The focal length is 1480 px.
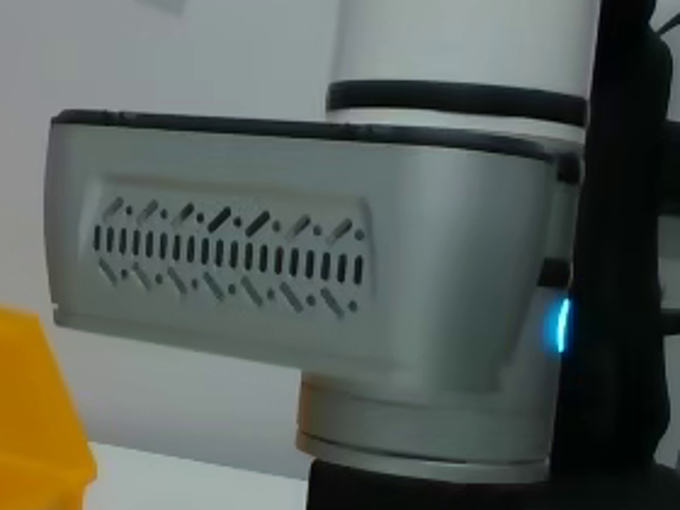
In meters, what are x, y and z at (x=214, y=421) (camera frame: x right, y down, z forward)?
(-0.074, 0.099, 0.875)

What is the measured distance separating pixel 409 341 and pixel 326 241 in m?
0.026

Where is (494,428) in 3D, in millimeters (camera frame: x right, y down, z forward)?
(31, 36, 306)

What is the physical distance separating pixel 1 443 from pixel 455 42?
351mm

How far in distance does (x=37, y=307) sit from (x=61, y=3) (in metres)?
0.178

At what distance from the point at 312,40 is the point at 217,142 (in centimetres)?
54.7

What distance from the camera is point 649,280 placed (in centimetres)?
203.9

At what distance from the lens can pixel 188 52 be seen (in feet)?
2.763

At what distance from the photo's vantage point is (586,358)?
1.998 metres

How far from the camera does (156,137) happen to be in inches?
12.19

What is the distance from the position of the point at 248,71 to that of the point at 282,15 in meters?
0.036

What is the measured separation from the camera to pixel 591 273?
79.66 inches

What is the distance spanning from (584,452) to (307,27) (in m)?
1.266

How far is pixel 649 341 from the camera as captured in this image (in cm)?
201.1

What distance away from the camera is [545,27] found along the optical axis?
0.314 meters

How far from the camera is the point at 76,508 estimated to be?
58.7 cm

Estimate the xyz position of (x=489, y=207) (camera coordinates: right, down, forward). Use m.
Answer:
(0.029, -0.009, 0.292)

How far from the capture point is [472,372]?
295 mm
